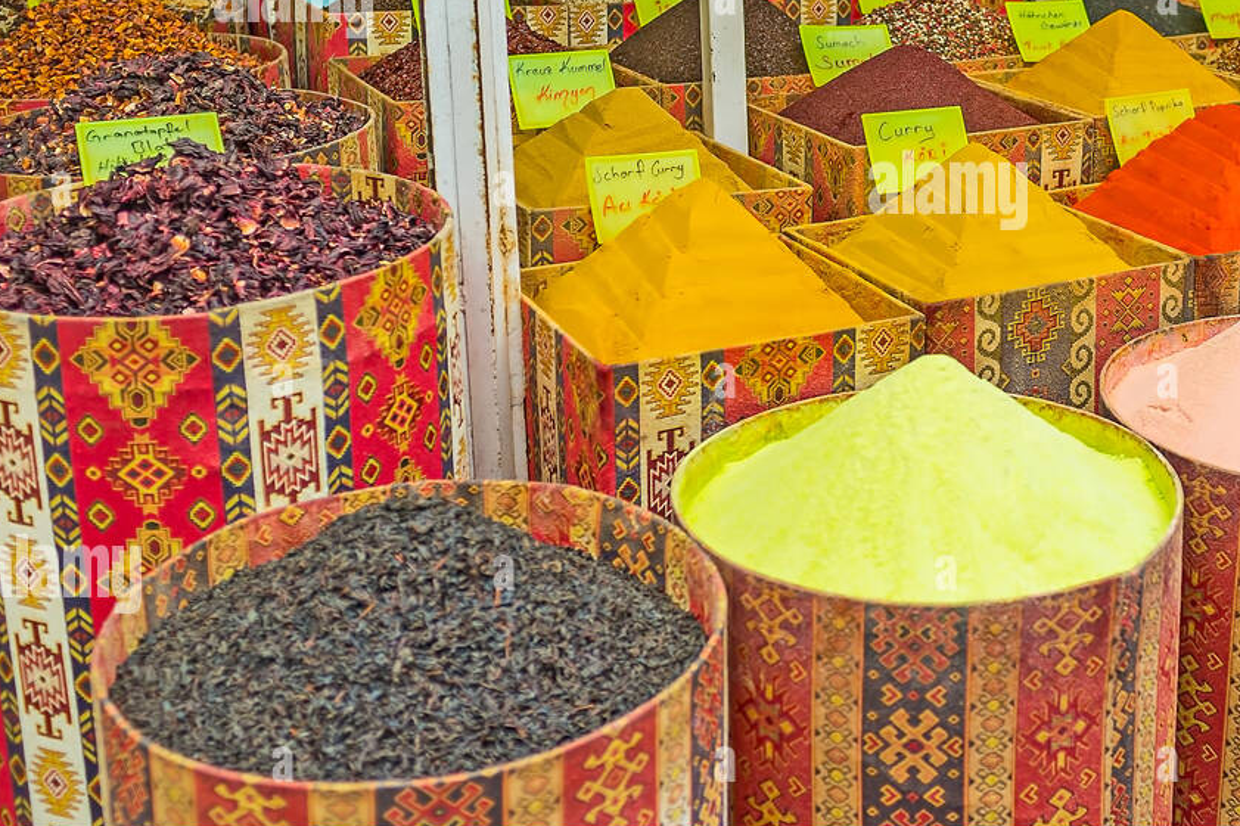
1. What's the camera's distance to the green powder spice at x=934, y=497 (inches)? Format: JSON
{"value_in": 88.6}
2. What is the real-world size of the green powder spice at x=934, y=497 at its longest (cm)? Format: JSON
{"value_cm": 40.7}
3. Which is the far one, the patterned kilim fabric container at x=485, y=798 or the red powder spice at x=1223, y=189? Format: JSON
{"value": "red powder spice"}
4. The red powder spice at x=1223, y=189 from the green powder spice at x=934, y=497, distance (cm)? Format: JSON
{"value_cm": 80.3}
